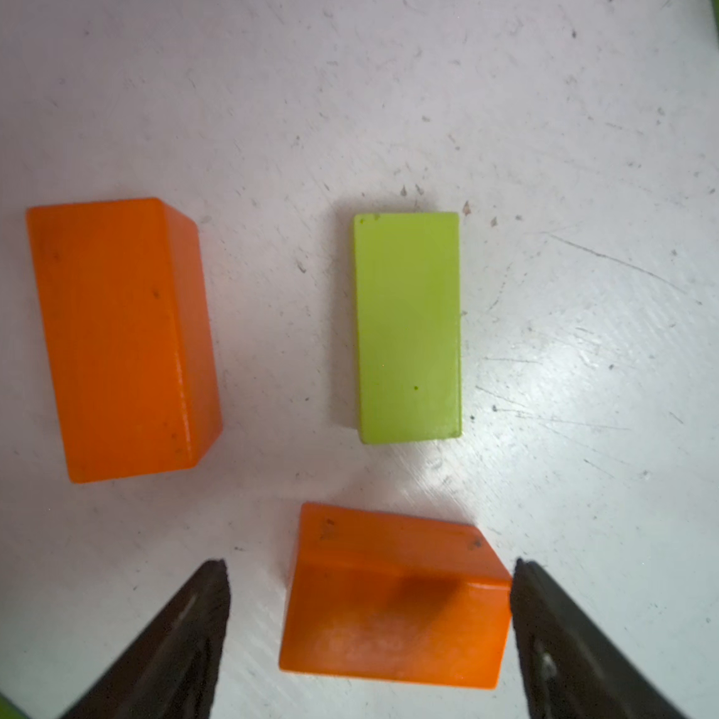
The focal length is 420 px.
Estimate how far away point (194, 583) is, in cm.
8.5
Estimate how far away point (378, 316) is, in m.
0.116
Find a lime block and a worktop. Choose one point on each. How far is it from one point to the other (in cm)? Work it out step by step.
Lime block: pixel (407, 326), depth ≈ 11.7 cm
Worktop: pixel (543, 368), depth ≈ 13.9 cm
Offset across the image ≈ 4.8 cm
Depth offset = 13.9 - 11.7 = 2.2 cm
Total distance = sqrt(offset across the image^2 + depth offset^2) = sqrt(4.8^2 + 2.2^2) = 5.3 cm
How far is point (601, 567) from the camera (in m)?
0.148
